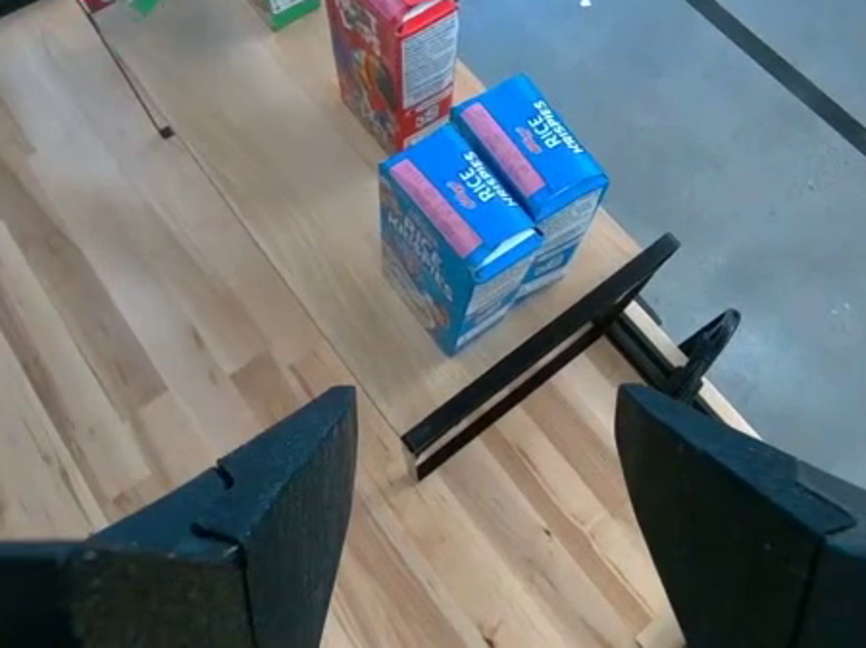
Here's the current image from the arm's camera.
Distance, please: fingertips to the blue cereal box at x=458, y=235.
16.2cm.
